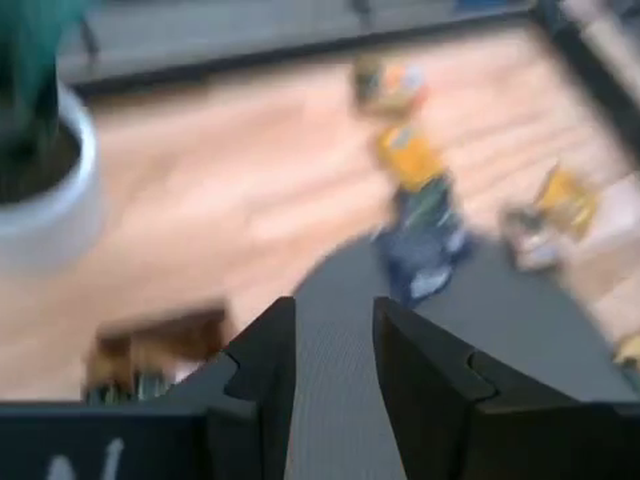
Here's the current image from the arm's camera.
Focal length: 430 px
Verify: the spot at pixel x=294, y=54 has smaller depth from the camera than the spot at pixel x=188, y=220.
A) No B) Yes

A)

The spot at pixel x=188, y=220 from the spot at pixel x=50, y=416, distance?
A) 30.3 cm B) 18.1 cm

A)

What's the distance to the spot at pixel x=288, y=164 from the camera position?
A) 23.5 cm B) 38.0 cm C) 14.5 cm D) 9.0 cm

B)

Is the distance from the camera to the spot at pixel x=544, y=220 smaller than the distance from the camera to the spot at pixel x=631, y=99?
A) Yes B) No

A)

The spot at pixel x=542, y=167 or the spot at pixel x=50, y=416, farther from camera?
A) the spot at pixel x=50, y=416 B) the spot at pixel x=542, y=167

B)

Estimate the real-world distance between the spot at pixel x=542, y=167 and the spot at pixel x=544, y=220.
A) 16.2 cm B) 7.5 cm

B)

